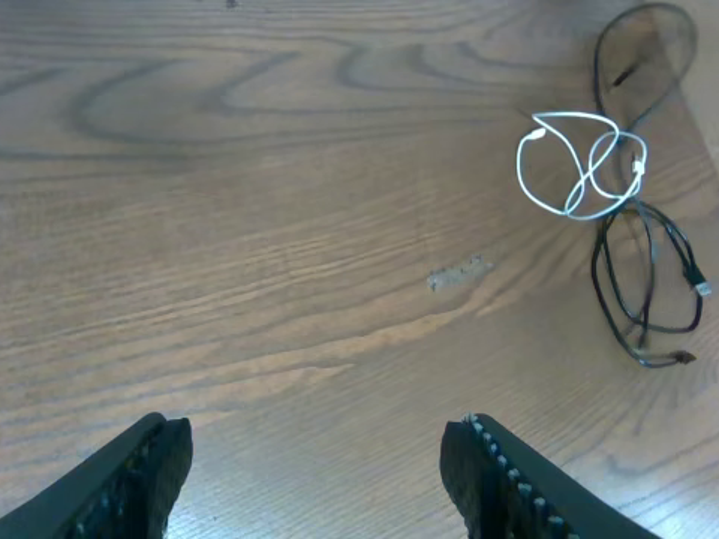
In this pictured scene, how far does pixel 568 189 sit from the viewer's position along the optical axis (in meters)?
0.578

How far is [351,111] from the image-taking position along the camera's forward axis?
18.20 inches

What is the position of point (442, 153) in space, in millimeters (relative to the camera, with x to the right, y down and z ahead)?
(83, -118, 502)

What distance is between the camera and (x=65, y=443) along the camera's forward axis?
0.982 feet

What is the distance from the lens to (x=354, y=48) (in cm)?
48.0

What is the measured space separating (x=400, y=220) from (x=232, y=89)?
7.47 inches

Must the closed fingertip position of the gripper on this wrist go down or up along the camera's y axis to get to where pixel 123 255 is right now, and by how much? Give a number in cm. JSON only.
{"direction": "up", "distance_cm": 4.4}

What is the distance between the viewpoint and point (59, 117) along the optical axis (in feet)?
1.114

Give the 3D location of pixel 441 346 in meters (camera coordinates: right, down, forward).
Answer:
(0.073, 0.070, 0.450)

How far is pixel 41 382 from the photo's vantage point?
0.300 meters

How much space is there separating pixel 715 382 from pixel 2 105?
2.589 feet

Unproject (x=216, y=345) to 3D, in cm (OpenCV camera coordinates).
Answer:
(-10.8, 5.7, 35.8)

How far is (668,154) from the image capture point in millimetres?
689

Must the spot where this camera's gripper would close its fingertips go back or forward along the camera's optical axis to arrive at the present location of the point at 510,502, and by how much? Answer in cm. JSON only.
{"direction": "back", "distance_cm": 1.9}

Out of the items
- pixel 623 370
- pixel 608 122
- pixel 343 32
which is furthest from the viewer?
pixel 608 122

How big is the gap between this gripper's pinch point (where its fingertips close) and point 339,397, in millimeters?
308

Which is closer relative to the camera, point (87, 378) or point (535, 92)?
point (87, 378)

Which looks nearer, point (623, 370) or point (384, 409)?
point (384, 409)

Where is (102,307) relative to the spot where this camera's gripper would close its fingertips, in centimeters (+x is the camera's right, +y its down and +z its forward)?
(-17.1, -0.7, 23.2)

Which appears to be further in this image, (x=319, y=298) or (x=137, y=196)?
(x=319, y=298)

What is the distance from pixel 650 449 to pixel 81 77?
0.654 metres

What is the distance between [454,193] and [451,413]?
0.698ft

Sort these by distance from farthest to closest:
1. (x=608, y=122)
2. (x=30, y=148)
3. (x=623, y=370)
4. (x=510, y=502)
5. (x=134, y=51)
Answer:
1. (x=608, y=122)
2. (x=623, y=370)
3. (x=134, y=51)
4. (x=30, y=148)
5. (x=510, y=502)

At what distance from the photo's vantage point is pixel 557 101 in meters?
0.606

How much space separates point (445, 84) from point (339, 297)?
27.0 cm

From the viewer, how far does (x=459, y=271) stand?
0.479 meters

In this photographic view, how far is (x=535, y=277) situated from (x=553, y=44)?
315 millimetres
